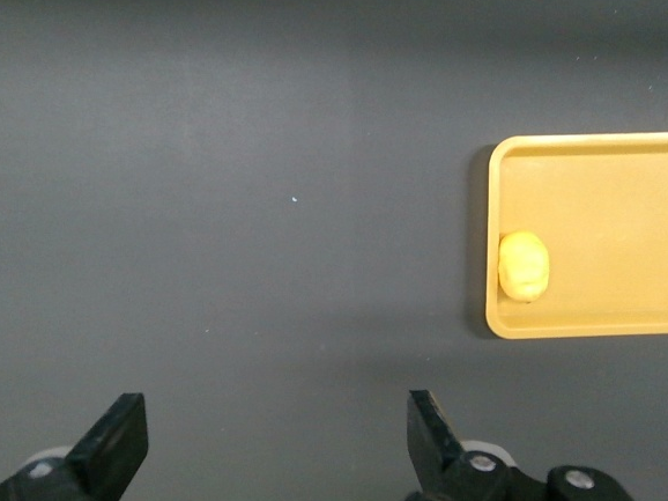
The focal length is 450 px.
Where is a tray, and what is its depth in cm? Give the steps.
Pixel: (592, 193)
Endpoints: (579, 135), (579, 334)
Size in the image = 334 − 135 = 199 px
True size ≈ 26.3 cm
Distance from the camera = focal length × true size ÷ size in the image = 450 × 26.3 ÷ 199 = 59.5 cm
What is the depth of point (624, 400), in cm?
63.6
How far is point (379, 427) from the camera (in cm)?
63.4
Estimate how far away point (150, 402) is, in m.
0.62
